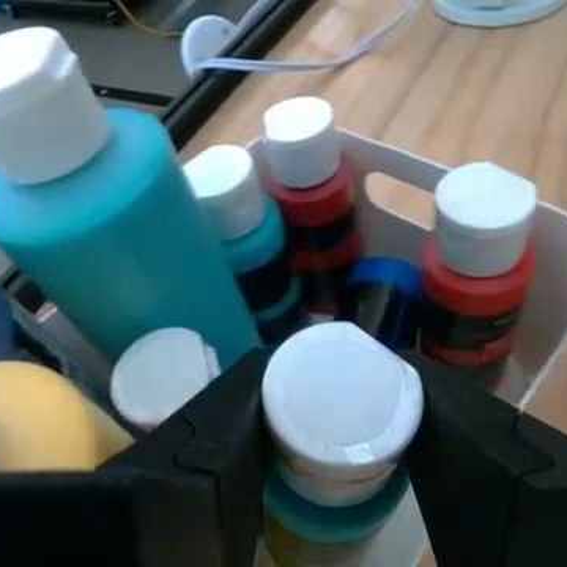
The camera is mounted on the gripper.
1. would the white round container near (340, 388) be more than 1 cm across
Yep
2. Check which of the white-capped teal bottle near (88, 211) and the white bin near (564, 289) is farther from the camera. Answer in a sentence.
Comparing the white-capped teal bottle near (88, 211) with the white bin near (564, 289), the object at greater depth is the white bin.
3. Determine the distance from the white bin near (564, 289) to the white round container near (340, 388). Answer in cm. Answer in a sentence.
distance from the white bin near (564, 289) to the white round container near (340, 388) is roughly 11.1 cm
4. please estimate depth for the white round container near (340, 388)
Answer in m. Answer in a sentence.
From the viewpoint of this photo, the white round container near (340, 388) is 0.083 m away.
